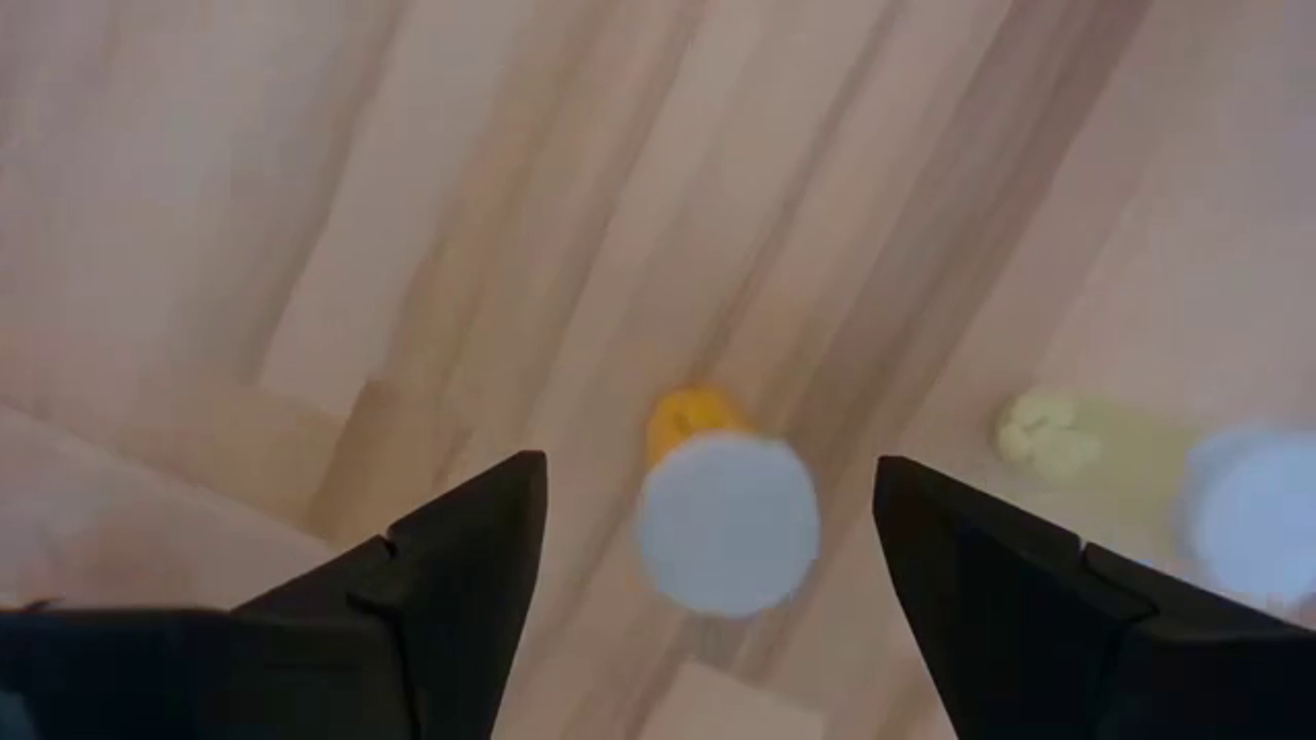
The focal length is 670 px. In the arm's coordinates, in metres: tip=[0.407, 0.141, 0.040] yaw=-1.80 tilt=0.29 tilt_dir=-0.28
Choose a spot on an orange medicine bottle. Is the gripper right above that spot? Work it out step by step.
Orange medicine bottle: at (724, 521)
Going straight down, the gripper lands at: (724, 492)
Error right in the picture ≈ -0.002 m
Error up in the picture ≈ 0.001 m
Picture right, in the arm's axes = (cos(yaw), sin(yaw)) = (cos(-1.80), sin(-1.80)) = (-0.227, -0.974)
Picture up, in the arm's axes = (-sin(yaw), cos(yaw)) = (0.974, -0.227)
Move = error right × picture right + error up × picture up = -0.002 × (-0.227, -0.974) + 0.001 × (0.974, -0.227) = (0.001, 0.002) m
Goal = tip + move = (0.407, 0.141) + (0.001, 0.002) = (0.408, 0.143) m
Length of the move = √(0.001² + 0.002²) = 0.002 m
Lined up (within 0.02 m)? 0.002 < 0.02, so yes
